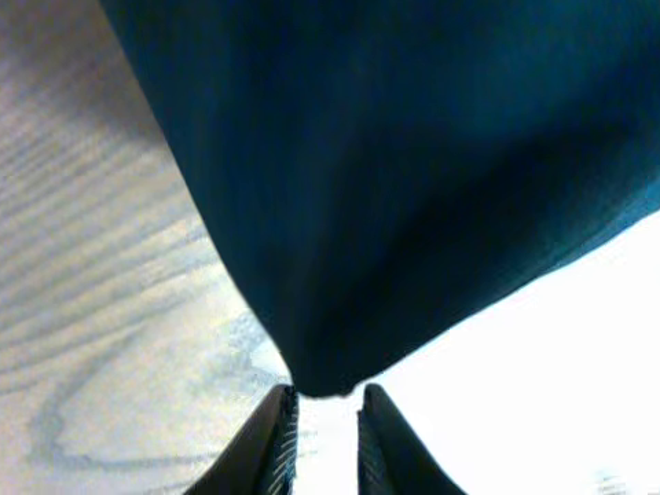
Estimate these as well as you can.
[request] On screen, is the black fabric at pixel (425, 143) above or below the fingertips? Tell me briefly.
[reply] In the image, the black fabric at pixel (425, 143) is above the fingertips.
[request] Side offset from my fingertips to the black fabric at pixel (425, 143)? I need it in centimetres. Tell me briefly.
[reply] Roughly 3.1 centimetres right.
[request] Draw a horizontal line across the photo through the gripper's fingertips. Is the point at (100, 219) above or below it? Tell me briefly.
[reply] The point at (100, 219) appears above the gripper's fingertips in the photo.
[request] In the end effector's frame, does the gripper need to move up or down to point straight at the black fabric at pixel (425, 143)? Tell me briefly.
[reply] The gripper should go up.
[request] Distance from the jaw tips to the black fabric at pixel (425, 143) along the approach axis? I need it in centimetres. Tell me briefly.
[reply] 6.0 centimetres forward.
